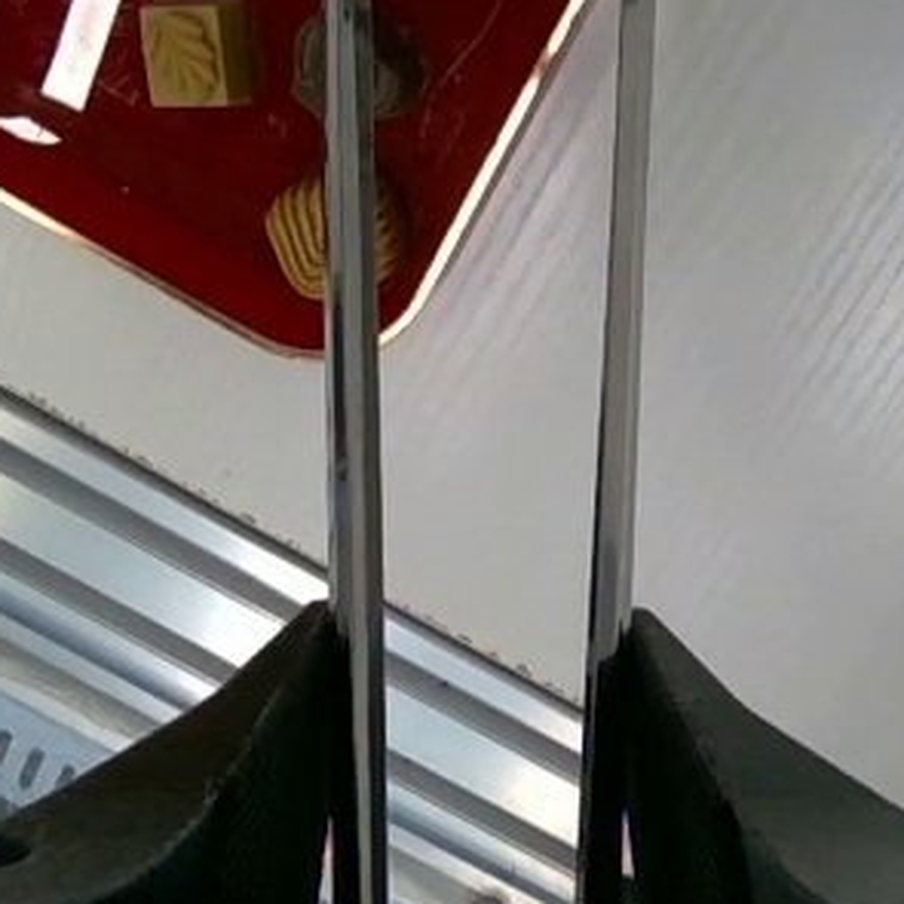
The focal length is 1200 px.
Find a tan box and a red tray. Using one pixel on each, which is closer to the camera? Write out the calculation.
Tan box: pixel (200, 50), depth ≈ 25.4 cm
Red tray: pixel (167, 188), depth ≈ 28.3 cm
Compare the depths: 25.4 < 28.3
Answer: tan box
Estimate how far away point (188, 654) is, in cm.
34.0
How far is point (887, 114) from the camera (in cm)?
25.4
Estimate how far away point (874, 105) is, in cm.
25.4
